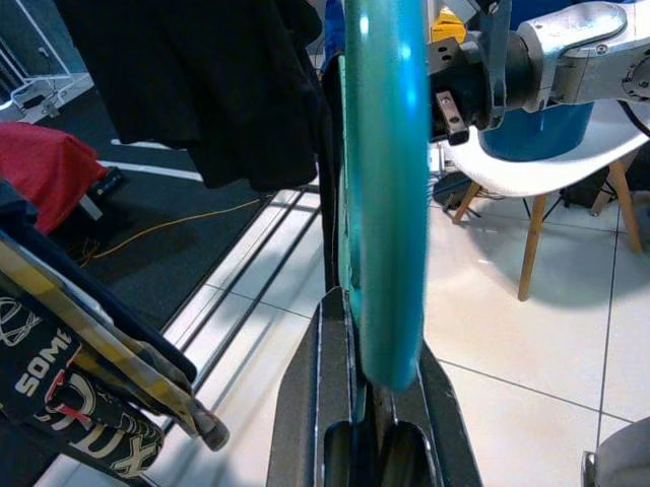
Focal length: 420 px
> Guess how far the point at <618, 240> is from the lens.
Somewhere near 109.0 cm.
> quick q: the point at <59, 438> farther from cam than the point at <349, 435>?
yes
> Compute the norm of the vector from the point at <232, 129> to the point at <261, 40>.
It's about 17.9 cm.
> How much distance separates the camera from the point at <197, 155>?
The point at <197, 155> sits about 85.7 cm away.
> which one closer to camera, the point at <76, 358> or the point at <232, 129>?
The point at <76, 358>, I think.
> Compute the depth of the point at <261, 40> in camera coordinates.
It's about 75.6 cm away.
